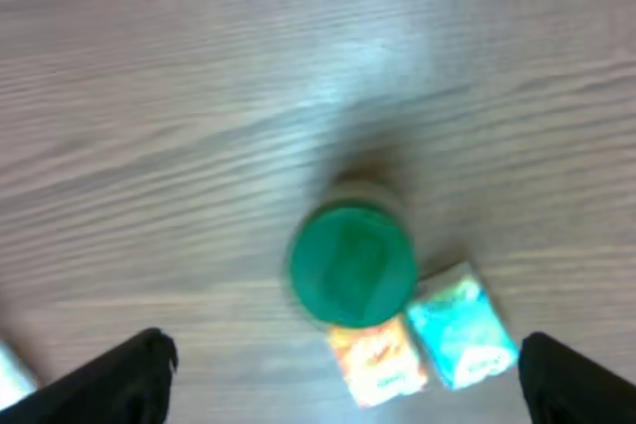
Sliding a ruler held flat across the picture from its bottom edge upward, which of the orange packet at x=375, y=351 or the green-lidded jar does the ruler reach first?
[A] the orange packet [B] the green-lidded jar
[A]
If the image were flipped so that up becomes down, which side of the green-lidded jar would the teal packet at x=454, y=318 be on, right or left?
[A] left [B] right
[B]
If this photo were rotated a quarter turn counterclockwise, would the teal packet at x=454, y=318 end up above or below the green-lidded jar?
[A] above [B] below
[A]
